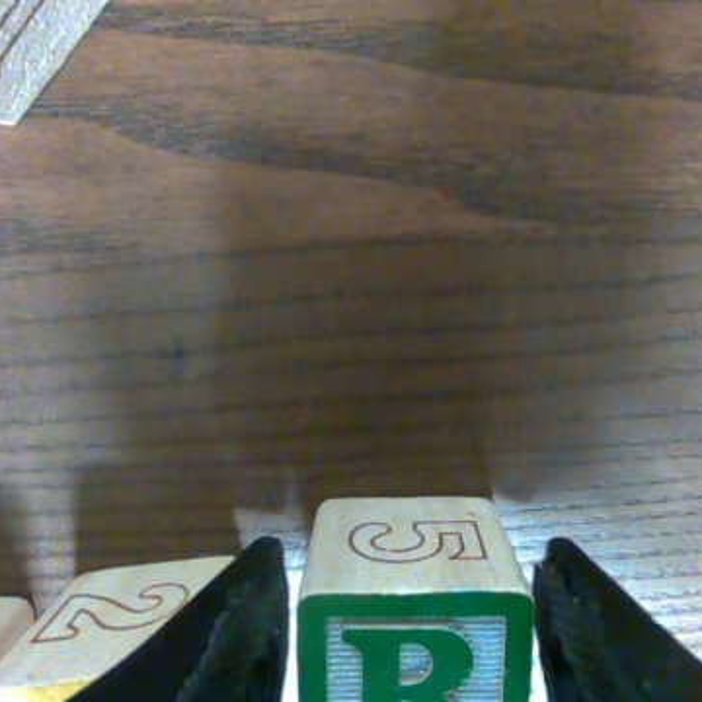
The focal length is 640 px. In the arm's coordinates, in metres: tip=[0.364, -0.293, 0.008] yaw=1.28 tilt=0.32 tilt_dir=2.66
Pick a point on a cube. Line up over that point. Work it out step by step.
Cube: at (416, 595)
Where the gripper would land: (400, 576)
Gap right in the image ≈ 0.001 m
Gap up in the image ≈ 0.006 m (as if seen from straight overhead; perspective puts the point's pixel below the landing spot)
Image right, in the arm's axes = (cos(yaw), sin(yaw)) = (cos(1.28), sin(1.28)) = (0.287, 0.958)
Image up, in the arm's axes = (-sin(yaw), cos(yaw)) = (-0.958, 0.287)
Move = gap right × image right + gap up × image up = 0.001 × (0.287, 0.958) + 0.006 × (-0.958, 0.287) = (-0.005, 0.003) m
Goal = tip + move = (0.364, -0.293) + (-0.005, 0.003) = (0.359, -0.290) m
Length of the move = √((-0.005)² + 0.003²) = 0.006 m
Lined up before moving (within 0.02 m)? 0.006 < 0.02, so yes
